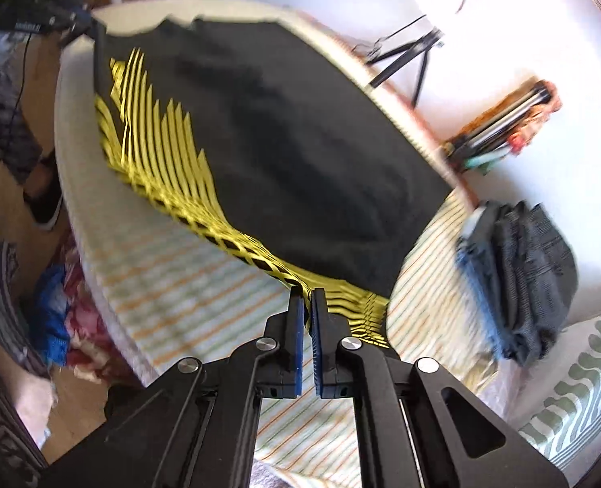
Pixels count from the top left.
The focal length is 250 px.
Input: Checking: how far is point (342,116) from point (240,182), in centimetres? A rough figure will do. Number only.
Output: 18
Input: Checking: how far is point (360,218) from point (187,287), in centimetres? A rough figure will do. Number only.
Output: 15
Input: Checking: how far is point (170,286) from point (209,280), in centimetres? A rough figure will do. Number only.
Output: 3
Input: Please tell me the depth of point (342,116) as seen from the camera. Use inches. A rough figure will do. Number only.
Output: 11
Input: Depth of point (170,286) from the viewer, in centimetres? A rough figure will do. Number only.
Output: 15
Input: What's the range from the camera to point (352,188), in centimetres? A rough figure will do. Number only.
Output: 23
